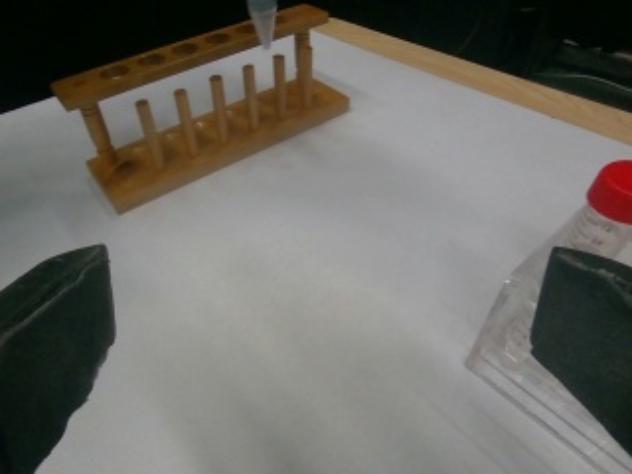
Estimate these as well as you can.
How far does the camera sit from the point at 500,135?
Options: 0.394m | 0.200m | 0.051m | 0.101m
0.394m
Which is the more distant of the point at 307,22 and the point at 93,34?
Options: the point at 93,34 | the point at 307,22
the point at 93,34
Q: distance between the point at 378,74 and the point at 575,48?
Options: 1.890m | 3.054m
1.890m
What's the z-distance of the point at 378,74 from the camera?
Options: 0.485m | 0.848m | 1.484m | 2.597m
0.485m
